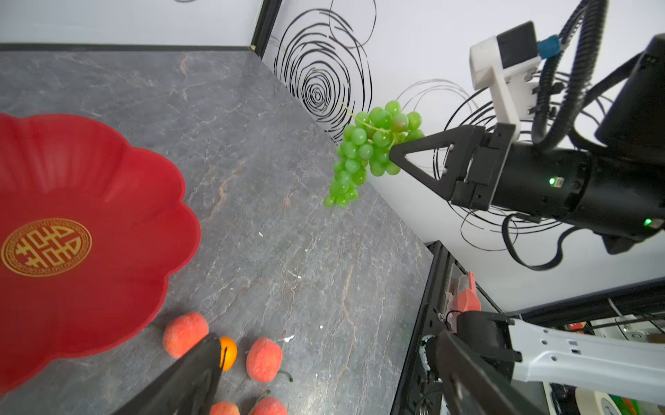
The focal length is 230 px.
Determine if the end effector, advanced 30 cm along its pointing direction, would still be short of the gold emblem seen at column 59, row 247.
no
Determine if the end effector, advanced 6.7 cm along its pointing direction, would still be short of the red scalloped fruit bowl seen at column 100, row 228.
yes
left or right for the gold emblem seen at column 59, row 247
left
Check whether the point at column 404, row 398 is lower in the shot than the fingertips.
yes
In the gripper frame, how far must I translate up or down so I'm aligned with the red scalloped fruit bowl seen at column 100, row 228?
down 5.0 cm
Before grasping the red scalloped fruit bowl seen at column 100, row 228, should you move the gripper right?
no
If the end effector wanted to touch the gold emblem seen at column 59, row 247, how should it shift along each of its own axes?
left 28.0 cm; down 5.3 cm; forward 13.7 cm
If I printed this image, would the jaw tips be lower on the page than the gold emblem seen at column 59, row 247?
yes
